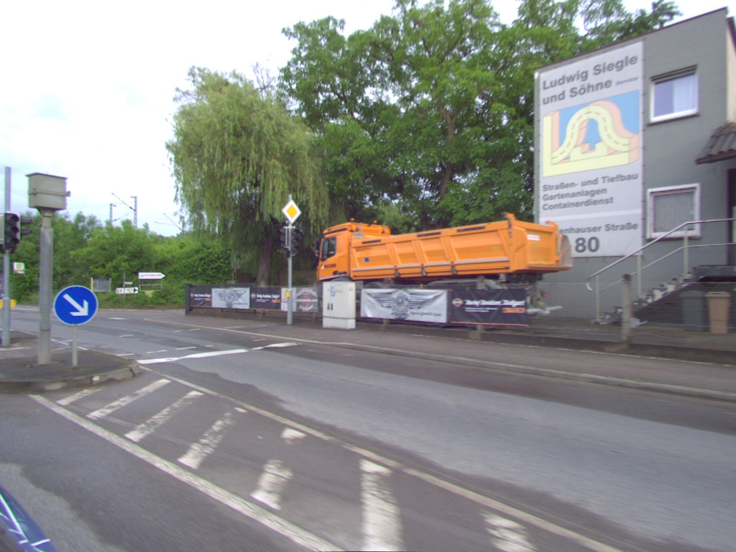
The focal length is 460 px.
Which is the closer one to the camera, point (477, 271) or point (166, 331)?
point (477, 271)

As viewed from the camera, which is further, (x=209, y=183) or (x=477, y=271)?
(x=209, y=183)

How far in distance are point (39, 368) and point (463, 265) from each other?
934 centimetres

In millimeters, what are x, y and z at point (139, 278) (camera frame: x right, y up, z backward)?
(-18612, -223, -37277)

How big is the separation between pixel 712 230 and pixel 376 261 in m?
9.10

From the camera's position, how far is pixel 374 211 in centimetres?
2979

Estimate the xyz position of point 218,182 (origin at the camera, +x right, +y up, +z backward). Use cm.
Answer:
(-667, 405, -2041)

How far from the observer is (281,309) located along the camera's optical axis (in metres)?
16.0

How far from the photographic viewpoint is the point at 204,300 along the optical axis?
20310mm

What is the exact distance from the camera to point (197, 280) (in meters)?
40.5

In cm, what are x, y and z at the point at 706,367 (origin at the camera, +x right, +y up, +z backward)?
(544, -143, -739)

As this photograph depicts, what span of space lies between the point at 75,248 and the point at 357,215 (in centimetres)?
2526

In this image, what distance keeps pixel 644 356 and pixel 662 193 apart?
261 inches

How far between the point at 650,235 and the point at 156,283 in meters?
36.7

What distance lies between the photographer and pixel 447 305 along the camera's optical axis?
37.5ft

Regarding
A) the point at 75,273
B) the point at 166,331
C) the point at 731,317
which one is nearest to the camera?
the point at 731,317

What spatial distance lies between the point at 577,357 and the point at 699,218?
6.89 m

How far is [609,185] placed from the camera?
1372cm

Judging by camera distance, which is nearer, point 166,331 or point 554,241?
point 554,241

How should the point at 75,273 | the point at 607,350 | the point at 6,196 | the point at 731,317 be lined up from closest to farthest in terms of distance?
the point at 607,350
the point at 731,317
the point at 6,196
the point at 75,273

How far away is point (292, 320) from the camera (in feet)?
62.5

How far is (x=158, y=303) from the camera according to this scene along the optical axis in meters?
35.4

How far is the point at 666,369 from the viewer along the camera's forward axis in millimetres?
7339
